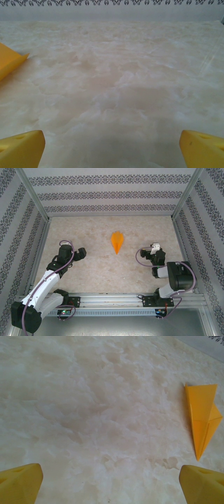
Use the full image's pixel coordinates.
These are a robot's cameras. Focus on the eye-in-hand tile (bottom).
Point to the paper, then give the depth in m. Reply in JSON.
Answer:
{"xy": [203, 418], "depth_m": 0.330}

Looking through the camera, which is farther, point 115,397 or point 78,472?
point 115,397

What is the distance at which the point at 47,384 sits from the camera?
25.5cm

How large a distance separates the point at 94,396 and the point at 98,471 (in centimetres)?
14.4

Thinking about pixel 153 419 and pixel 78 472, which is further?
pixel 153 419

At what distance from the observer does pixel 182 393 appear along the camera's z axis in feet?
1.262

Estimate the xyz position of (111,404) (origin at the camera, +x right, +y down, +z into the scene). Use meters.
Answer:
(0.004, -0.035, 0.290)

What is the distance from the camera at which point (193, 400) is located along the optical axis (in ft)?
1.145

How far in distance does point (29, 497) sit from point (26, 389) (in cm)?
21.1

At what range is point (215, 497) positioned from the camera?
6.5 centimetres

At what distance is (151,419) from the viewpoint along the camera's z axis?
0.314 metres

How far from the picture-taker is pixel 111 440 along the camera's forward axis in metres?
0.263

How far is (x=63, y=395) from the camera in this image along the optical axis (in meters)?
0.259

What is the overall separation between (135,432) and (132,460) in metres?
0.058

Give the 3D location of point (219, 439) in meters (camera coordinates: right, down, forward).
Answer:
(0.304, 0.051, 0.375)

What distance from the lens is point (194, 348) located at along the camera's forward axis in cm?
49.1

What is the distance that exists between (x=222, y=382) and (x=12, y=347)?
625 mm

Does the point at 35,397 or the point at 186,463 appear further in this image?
the point at 186,463
